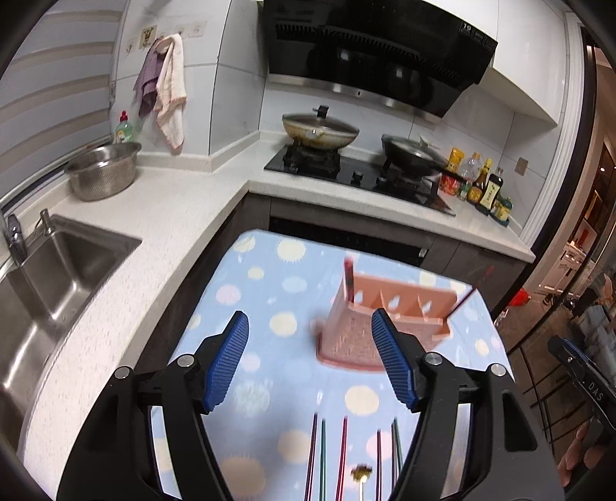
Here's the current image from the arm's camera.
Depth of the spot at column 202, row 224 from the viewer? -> About 0.463 m
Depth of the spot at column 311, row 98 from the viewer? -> About 1.016 m
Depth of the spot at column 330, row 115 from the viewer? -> About 1.060 m
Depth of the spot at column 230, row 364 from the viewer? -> About 0.087 m
